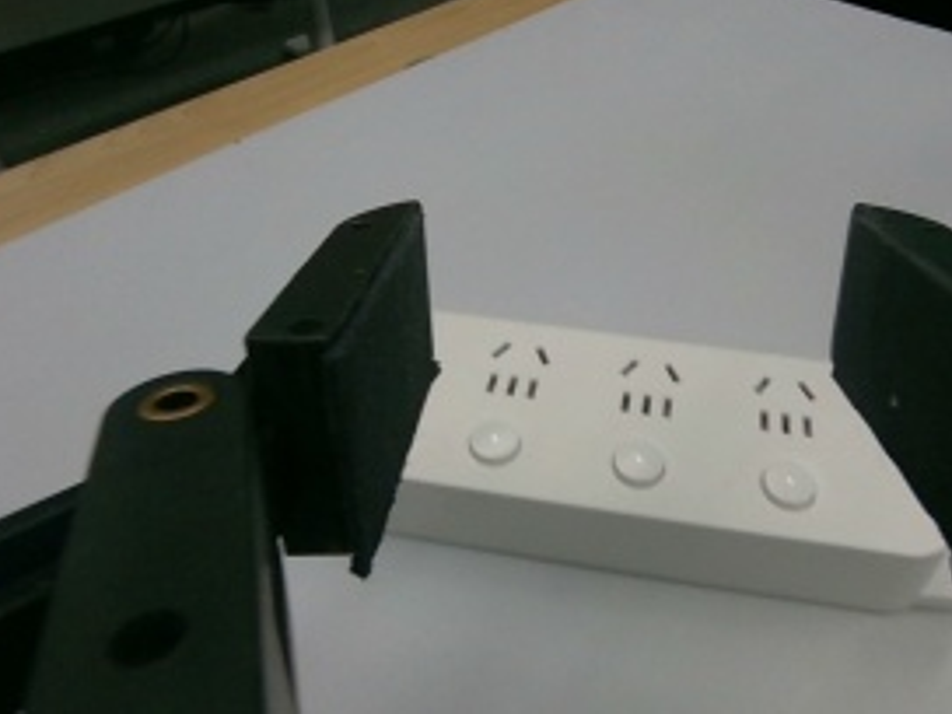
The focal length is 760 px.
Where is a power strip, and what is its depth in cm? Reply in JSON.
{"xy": [635, 456], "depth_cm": 21.8}
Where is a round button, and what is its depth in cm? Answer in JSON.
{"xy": [789, 484], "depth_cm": 21.2}
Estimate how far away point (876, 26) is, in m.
0.53
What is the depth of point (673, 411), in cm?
23.2
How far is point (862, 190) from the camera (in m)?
0.38
